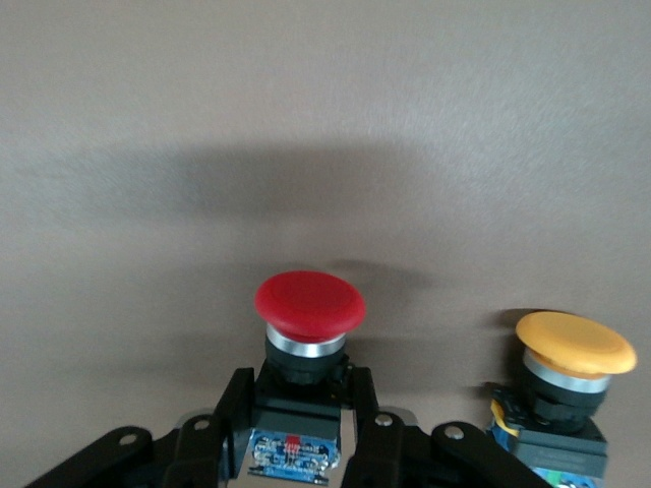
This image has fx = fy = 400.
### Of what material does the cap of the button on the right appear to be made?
Apparently smooth plastic

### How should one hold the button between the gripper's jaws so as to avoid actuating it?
By its base, without pressing the cap

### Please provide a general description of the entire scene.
Two mushroom-shaped push buttons, one red and one yellow, stand before a plain greyish surface. The red one is positioned between the black jaws of a gripper at the lower edge, while the yellow one is to the right. Soft, dark shadows or reflections appear on the surface behind them.

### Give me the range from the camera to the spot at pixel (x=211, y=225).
approx. 16.7 centimeters

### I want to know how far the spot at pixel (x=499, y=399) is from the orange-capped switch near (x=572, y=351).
approx. 3.8 centimeters

